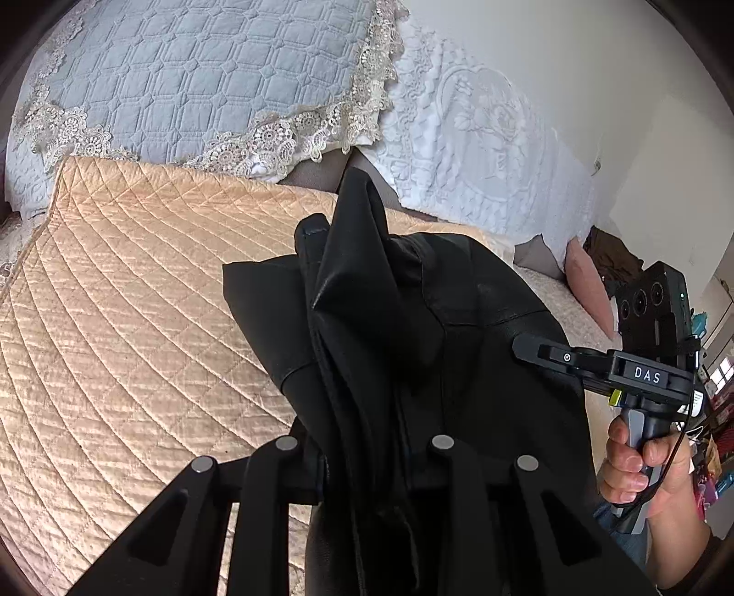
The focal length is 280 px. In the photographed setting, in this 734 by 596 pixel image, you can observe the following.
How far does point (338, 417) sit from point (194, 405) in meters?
0.14

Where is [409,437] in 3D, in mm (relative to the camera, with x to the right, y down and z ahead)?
(15, 39, 84)

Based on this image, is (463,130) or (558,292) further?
(558,292)

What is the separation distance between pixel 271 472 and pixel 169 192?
1.361 ft

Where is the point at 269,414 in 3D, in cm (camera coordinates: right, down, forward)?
(-7.0, 7.4, 19.2)

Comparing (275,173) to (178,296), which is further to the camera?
(275,173)

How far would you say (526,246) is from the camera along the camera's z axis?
0.86 meters

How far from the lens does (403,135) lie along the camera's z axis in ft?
1.55

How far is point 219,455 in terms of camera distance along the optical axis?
0.493 ft

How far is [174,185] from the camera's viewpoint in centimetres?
30.9

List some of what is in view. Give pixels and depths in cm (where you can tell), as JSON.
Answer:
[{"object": "peach quilted bedspread", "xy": [115, 321]}, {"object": "black leather jacket", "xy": [413, 330]}, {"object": "pale blue lace-edged pillow", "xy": [193, 78]}, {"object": "white embossed pillow", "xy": [482, 138], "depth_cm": 54.0}]

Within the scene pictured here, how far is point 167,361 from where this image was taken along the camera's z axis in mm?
181

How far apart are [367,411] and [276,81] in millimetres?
466

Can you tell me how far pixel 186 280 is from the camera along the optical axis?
0.25 metres

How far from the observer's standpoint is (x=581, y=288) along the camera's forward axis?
913mm

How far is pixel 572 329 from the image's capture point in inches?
25.63

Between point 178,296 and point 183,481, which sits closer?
point 183,481

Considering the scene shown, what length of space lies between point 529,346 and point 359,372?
0.12m
